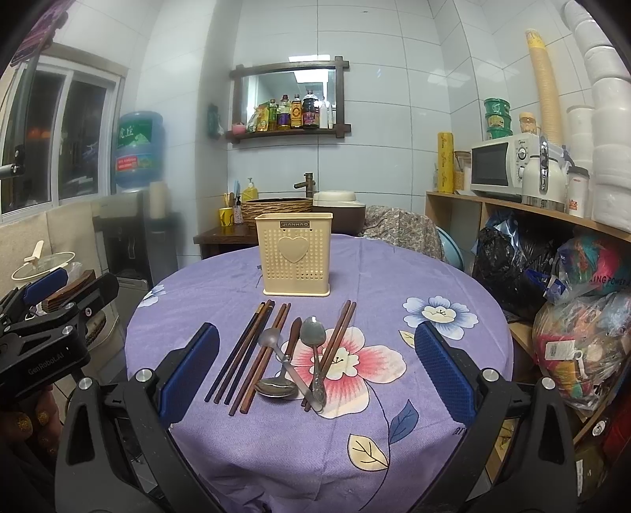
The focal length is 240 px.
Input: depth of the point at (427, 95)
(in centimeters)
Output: approximately 122.3 cm
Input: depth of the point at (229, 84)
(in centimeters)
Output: approximately 125.0 cm
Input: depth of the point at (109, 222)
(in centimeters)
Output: approximately 85.1 cm
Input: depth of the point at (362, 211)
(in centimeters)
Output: approximately 102.0 cm
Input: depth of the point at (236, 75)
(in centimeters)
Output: approximately 122.3 cm
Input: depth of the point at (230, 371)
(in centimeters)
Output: approximately 26.1 cm
